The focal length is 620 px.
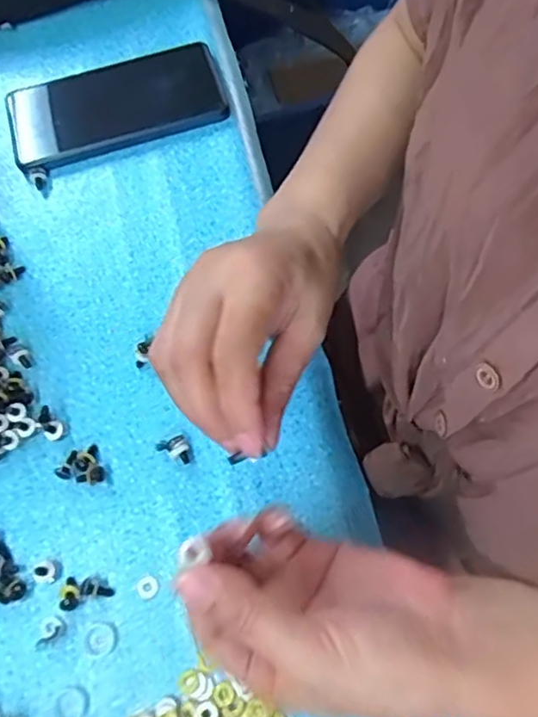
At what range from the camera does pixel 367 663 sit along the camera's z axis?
9.46 inches

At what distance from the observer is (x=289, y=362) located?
0.288 metres

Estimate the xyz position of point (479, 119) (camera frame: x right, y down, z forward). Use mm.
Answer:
(85, -98, 241)

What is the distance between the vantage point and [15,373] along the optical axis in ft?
1.354

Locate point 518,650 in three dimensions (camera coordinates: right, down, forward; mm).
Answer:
(101, 116, 257)

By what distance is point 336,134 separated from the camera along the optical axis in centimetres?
37.4

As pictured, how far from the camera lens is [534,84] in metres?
0.211

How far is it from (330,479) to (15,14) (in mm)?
470

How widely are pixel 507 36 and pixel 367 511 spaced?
26.5 cm

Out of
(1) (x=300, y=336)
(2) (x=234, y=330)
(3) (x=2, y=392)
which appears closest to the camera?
(2) (x=234, y=330)

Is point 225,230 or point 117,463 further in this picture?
point 225,230

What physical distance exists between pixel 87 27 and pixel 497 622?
54.0 centimetres

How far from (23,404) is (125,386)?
0.064 meters

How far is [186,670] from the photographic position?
35.3 cm

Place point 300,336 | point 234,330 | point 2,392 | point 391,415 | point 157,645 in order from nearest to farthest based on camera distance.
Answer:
point 234,330, point 300,336, point 157,645, point 2,392, point 391,415

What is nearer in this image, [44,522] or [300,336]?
[300,336]

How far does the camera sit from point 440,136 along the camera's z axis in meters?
0.272

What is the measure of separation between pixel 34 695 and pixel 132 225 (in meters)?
0.296

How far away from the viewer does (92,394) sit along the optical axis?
0.409 metres

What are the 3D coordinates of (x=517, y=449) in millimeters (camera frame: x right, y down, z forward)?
(106, 38, 265)

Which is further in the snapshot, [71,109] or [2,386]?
[71,109]

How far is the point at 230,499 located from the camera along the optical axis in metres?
0.381

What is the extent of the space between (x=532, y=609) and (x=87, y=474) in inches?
9.96
